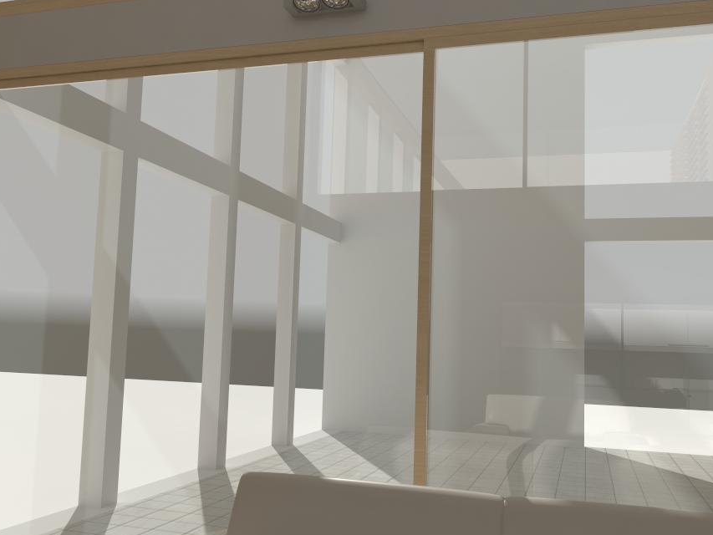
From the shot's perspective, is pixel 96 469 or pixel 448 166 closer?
pixel 448 166

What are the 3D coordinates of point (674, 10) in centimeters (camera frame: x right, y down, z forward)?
(129, -104, 301)

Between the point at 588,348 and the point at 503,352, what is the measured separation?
336 millimetres

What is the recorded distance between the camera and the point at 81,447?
143 inches

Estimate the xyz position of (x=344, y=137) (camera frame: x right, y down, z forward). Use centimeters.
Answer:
(-5, -60, 340)

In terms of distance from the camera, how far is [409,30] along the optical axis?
10.9ft

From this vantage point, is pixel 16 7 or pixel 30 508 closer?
pixel 30 508

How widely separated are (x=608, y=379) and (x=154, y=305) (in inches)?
83.0

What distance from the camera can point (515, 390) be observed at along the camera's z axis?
9.98ft

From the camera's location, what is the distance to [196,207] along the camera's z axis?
11.8 ft

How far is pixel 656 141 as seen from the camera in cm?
298

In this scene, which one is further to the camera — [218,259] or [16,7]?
[16,7]

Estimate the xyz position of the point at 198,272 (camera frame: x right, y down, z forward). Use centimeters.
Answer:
(-76, 2, 355)

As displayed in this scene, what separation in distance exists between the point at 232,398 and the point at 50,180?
154cm

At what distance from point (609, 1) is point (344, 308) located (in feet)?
5.61

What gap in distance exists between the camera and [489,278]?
312 centimetres

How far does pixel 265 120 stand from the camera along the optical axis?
353cm

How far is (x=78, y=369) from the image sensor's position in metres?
3.69

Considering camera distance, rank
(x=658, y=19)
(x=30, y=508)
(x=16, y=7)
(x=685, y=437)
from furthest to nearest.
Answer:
(x=16, y=7) → (x=30, y=508) → (x=658, y=19) → (x=685, y=437)

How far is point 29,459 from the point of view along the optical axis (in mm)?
3726

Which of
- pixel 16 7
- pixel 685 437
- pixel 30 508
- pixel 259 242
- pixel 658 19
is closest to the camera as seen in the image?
pixel 685 437

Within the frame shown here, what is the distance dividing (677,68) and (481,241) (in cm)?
104

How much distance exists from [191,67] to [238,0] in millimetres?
398
